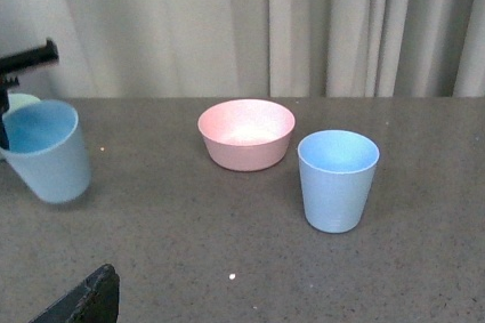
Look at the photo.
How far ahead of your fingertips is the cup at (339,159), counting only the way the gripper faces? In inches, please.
13.6 in.
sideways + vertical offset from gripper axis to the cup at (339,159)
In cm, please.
Move the gripper 6.6 cm to the right and 15.7 cm down.
